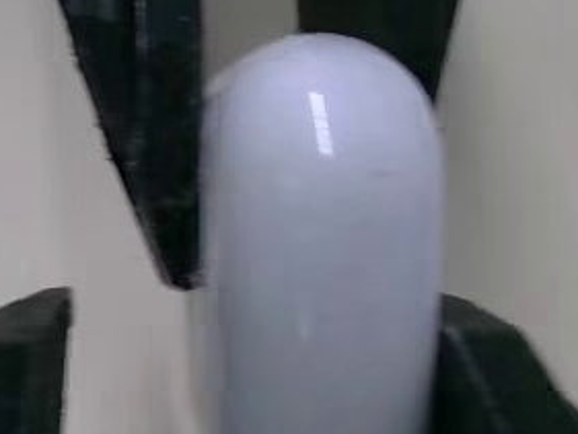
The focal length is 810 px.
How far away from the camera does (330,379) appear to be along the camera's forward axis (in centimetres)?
7.1

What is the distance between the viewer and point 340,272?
0.235ft

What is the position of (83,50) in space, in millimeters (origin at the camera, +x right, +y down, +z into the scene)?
(-21, -17, 79)

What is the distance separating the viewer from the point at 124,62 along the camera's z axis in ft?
0.257

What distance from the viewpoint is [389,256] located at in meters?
0.074

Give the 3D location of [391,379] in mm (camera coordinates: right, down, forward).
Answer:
(9, 14, 73)

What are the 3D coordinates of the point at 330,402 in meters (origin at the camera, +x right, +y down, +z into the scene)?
(0.003, 0.016, 0.071)

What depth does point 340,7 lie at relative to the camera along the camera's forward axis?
4.15 inches

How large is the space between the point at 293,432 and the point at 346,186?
0.023m

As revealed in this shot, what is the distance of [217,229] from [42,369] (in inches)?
0.89

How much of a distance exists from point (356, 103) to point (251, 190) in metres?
0.014

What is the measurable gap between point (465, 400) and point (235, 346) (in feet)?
0.067

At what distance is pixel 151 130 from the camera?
77mm

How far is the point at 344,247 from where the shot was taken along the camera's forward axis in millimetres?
72

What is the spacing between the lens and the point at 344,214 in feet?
0.240

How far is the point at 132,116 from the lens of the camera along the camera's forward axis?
3.05 inches
